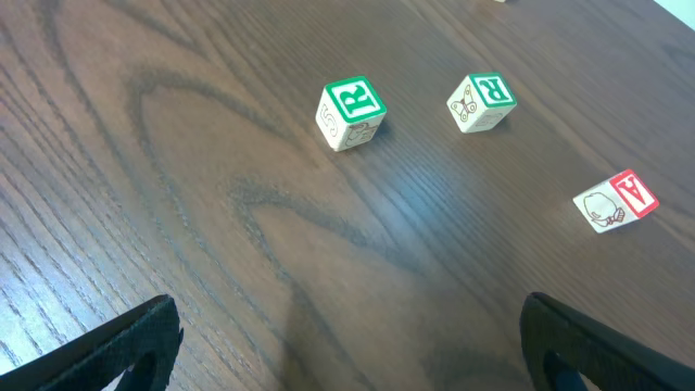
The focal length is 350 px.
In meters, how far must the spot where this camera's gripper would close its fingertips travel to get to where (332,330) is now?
0.09

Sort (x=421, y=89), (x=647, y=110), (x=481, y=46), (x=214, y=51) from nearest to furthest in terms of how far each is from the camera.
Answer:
(x=214, y=51)
(x=421, y=89)
(x=481, y=46)
(x=647, y=110)

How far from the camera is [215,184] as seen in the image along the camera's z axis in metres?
0.19

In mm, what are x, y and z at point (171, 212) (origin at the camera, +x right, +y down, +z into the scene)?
(-90, 10, 181)

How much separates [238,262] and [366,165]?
3.83 inches

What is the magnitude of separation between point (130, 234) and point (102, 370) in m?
0.12

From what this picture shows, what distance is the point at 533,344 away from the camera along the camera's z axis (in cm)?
8.6

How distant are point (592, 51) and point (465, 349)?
0.34 meters

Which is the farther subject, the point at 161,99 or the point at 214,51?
the point at 214,51

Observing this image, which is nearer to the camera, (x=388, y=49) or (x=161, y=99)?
(x=161, y=99)

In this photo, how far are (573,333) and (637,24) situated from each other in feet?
1.65

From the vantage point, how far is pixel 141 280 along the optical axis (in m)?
0.17

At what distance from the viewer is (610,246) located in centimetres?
24.8

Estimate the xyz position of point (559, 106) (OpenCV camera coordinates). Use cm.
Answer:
(18.6, -7.5, 30.2)

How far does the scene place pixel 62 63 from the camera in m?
0.20

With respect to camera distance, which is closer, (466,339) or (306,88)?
(466,339)

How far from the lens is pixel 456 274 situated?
208 mm

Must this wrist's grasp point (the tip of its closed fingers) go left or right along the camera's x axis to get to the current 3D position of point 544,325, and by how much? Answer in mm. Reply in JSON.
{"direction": "right", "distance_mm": 47}

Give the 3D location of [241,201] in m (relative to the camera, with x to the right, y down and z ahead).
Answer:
(-0.056, 0.004, 0.193)

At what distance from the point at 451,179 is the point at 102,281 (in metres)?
0.20

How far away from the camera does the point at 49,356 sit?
65 millimetres

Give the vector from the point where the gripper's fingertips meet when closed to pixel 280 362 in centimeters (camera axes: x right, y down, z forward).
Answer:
(-3.0, 4.4, 7.0)

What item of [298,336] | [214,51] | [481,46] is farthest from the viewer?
[481,46]

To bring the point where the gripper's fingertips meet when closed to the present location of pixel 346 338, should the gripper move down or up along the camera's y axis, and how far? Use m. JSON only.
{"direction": "down", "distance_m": 0.038}

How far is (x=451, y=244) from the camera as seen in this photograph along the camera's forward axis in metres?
0.21

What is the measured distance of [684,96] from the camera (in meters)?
0.36

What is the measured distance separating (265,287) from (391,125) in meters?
0.14
